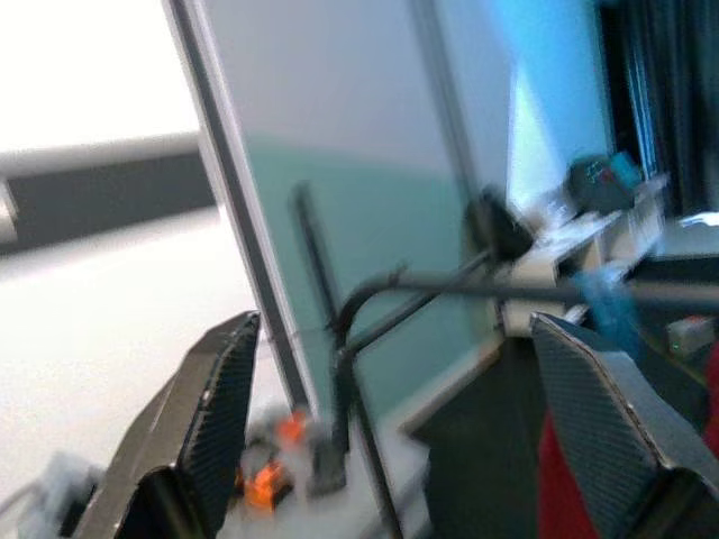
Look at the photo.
the spot at x=205, y=34 depth (from camera): 117.5 centimeters
camera-to-spot at x=231, y=221 distance: 121.9 centimeters
depth of the spot at x=267, y=305: 127.0 centimeters
the spot at x=224, y=185 z-depth: 120.9 centimeters
camera-nearest of the spot at x=180, y=64 and the spot at x=695, y=498: the spot at x=695, y=498
